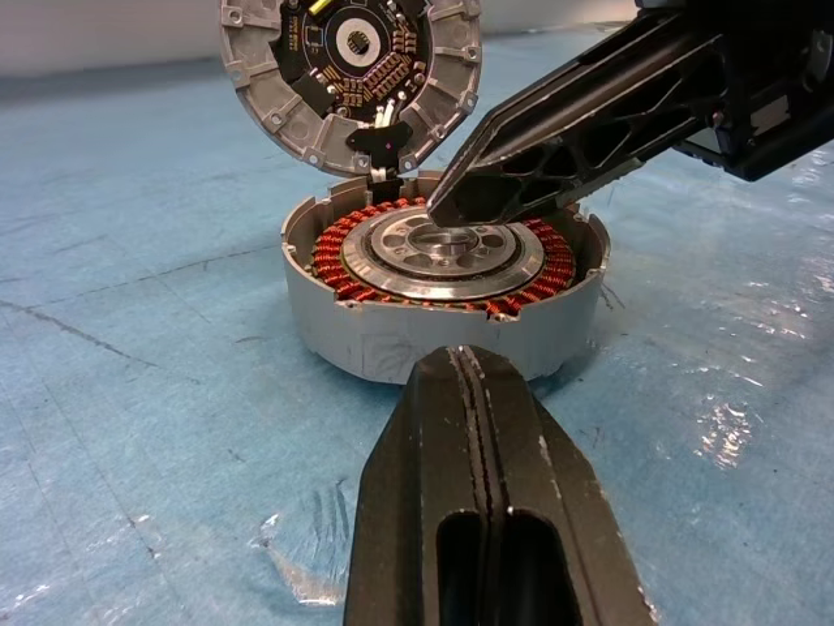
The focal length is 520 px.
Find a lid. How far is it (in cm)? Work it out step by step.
Position in the image: (357, 85)
Edge pixels: (236, 89), (476, 89)
Apparent size = 476 - 236 = 240 px
Real size ~ 8.2 cm
Distance from the camera = focal length * real size / apparent size = 520 * 8.2 / 240 = 17.8 cm
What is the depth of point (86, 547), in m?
0.102
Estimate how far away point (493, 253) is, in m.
0.145
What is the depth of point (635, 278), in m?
0.193
